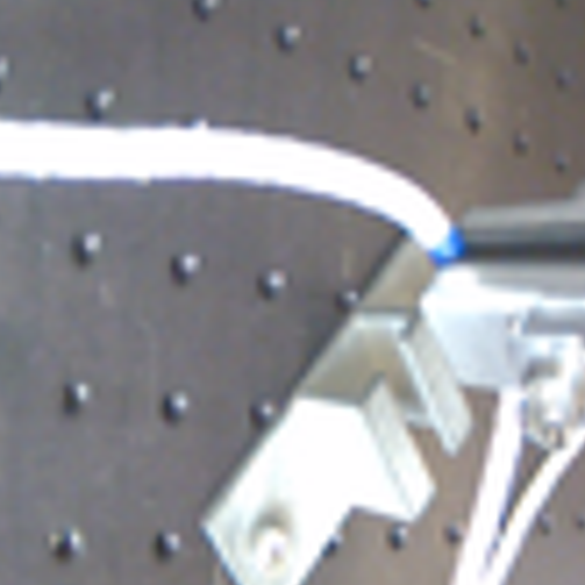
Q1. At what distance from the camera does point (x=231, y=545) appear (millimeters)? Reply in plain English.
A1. The distance between the lens and point (x=231, y=545) is 176 mm.

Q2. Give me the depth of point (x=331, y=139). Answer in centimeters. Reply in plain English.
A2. Point (x=331, y=139) has a depth from the camera of 19.9 cm.

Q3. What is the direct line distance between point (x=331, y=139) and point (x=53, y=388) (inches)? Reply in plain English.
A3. The distance from point (x=331, y=139) to point (x=53, y=388) is 3.5 in.

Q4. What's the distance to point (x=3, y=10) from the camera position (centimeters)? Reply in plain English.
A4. The depth of point (x=3, y=10) is 14.8 cm.

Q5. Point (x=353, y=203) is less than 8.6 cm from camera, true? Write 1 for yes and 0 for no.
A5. 0

